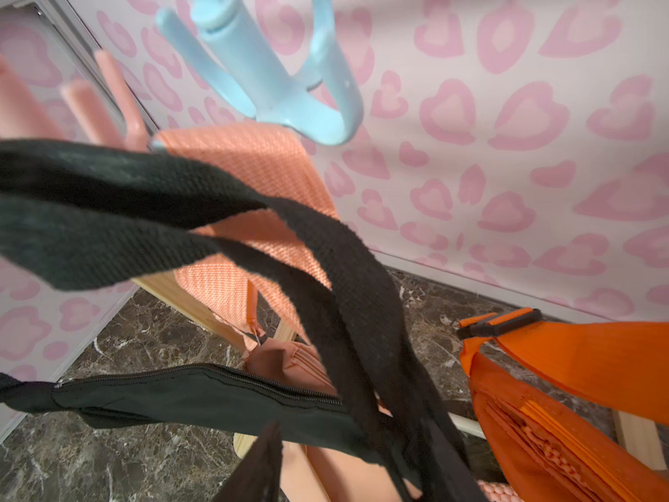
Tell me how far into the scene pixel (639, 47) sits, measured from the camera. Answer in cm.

Depth: 18.7 cm.

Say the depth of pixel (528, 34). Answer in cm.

Depth: 21.1 cm.

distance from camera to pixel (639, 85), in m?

About 0.200 m from the camera.

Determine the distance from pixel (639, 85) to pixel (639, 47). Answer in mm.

Around 26 mm, point to point.

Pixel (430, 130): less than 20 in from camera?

yes

